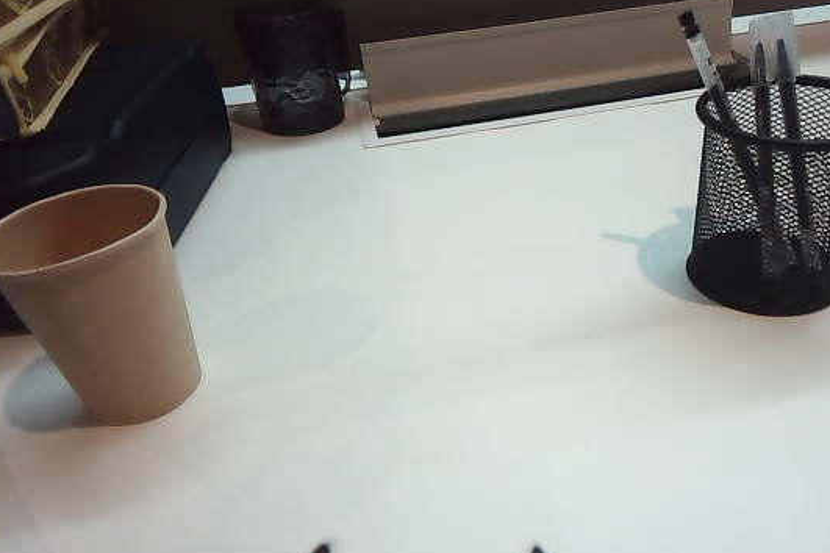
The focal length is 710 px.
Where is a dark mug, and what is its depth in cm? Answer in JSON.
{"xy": [291, 38], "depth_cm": 58.8}
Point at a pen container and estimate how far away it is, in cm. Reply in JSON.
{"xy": [785, 164], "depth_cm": 32.2}
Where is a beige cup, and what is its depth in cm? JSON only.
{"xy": [83, 261], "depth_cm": 28.1}
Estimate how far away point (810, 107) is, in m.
0.377
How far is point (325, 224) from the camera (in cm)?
48.6
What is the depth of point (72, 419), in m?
0.340
